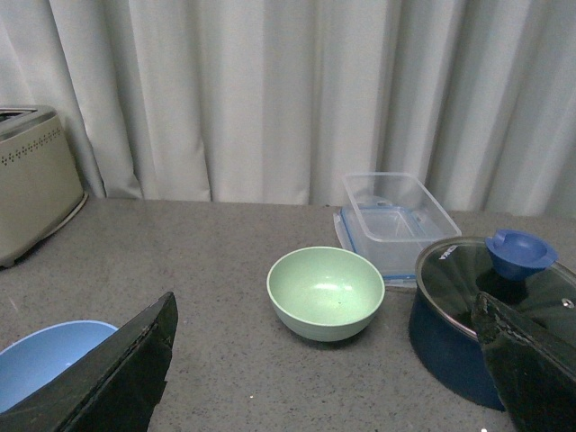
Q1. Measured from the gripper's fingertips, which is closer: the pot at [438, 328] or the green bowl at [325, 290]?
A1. The pot

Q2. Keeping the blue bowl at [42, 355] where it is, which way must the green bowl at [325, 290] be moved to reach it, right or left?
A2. Left

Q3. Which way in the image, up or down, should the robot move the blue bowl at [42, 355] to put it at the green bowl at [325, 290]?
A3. Up

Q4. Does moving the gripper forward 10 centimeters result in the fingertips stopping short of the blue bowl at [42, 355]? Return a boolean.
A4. True

